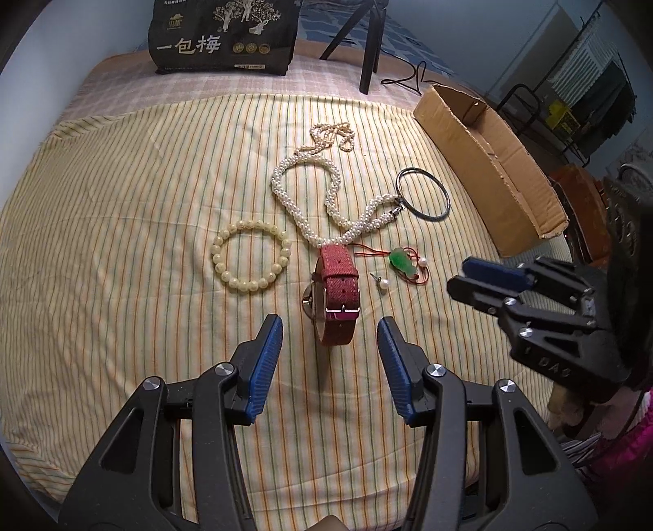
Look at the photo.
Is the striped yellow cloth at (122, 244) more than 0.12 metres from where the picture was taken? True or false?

true

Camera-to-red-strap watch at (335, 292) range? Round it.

It's about 0.14 metres away.

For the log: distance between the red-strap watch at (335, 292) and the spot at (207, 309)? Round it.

It comes to 0.09 metres.

